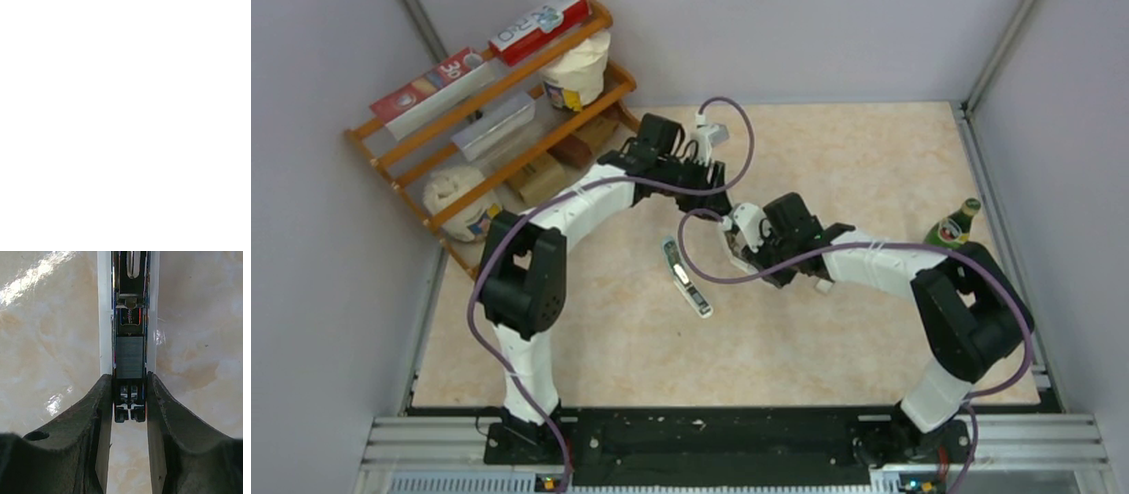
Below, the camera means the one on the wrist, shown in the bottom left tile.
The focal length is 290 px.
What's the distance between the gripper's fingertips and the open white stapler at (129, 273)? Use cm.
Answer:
5.9 cm
